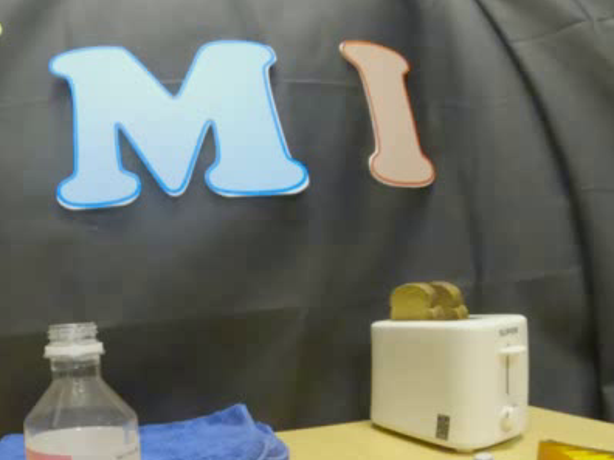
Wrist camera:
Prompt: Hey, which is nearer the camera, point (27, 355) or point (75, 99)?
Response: That would be point (27, 355).

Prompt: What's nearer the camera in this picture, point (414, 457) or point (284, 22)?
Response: Pretty sure it's point (414, 457).

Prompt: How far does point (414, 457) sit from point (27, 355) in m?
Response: That's roughly 0.536 metres.

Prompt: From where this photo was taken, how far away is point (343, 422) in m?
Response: Around 0.732 metres.

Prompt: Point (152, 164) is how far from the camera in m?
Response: About 0.689 metres.

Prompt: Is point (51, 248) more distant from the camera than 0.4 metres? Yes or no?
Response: Yes.

